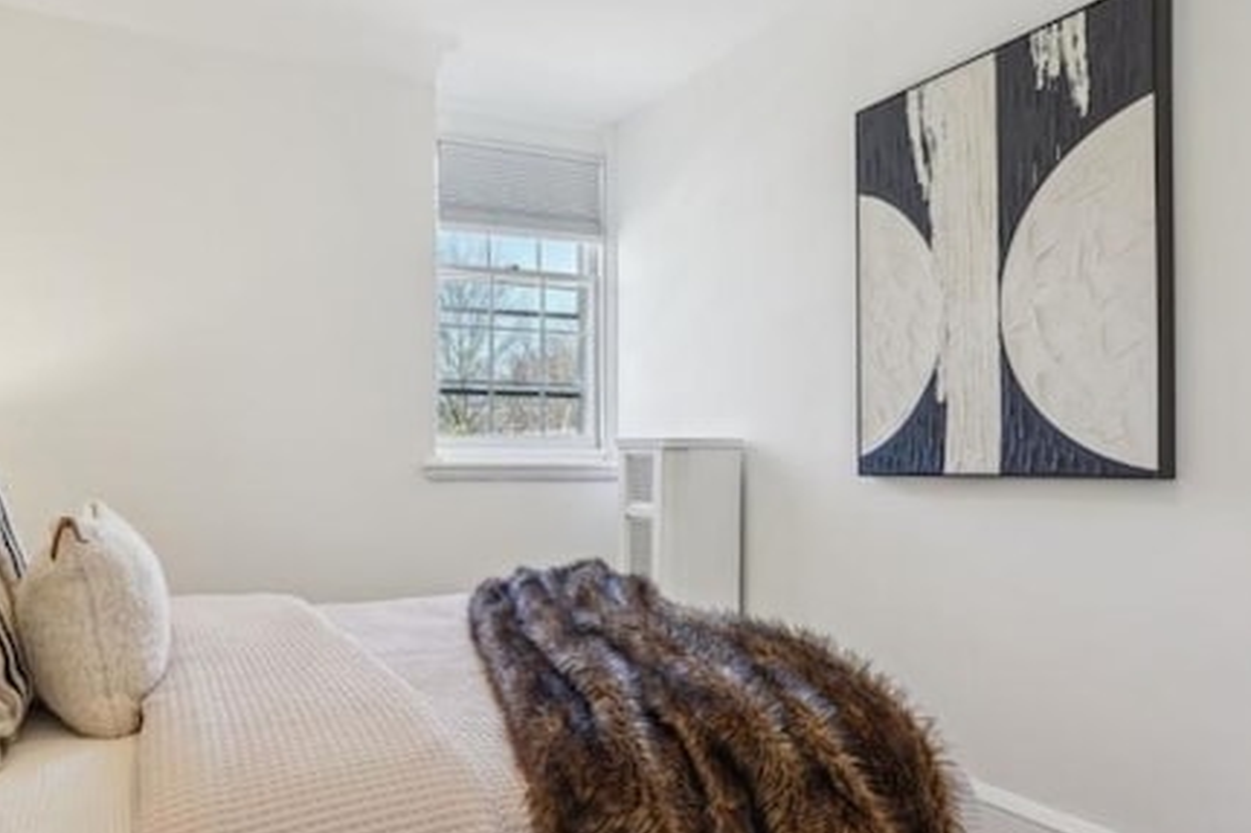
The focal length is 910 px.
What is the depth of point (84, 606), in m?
1.273
